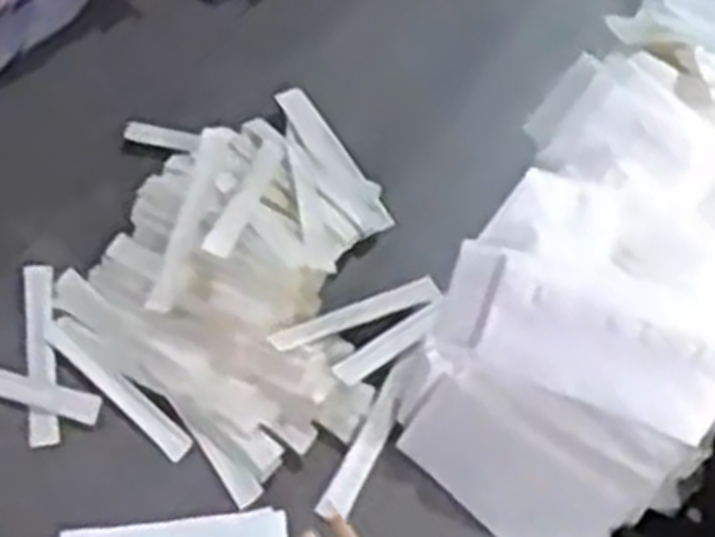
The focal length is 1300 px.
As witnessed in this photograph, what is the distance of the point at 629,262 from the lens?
0.550 m

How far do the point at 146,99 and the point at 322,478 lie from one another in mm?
229

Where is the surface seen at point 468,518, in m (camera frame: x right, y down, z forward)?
(0.048, 0.108, 0.564)

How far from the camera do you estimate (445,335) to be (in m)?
0.548

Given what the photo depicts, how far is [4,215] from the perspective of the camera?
652 mm

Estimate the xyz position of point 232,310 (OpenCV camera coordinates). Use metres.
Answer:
(-0.057, 0.019, 0.591)

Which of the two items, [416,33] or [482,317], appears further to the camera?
[416,33]

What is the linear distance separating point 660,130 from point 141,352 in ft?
0.821

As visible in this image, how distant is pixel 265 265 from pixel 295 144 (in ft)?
0.282

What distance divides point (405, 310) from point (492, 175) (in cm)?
8.6

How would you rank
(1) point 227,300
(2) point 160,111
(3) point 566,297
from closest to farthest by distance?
(3) point 566,297 < (1) point 227,300 < (2) point 160,111

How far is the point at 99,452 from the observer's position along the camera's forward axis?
0.584m

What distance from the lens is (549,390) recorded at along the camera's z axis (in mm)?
535

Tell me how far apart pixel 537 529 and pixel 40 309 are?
0.253 m

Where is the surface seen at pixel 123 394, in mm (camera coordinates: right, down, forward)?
(-106, 57, 590)

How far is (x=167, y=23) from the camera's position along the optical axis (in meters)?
0.706

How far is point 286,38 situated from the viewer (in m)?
0.697

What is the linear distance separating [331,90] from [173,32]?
0.092m

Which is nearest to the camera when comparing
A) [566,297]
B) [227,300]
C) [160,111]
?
[566,297]

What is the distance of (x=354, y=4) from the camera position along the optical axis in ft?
2.327

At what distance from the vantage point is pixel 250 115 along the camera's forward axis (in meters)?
0.671

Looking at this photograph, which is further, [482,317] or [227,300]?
[227,300]

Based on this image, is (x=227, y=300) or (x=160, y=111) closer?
(x=227, y=300)
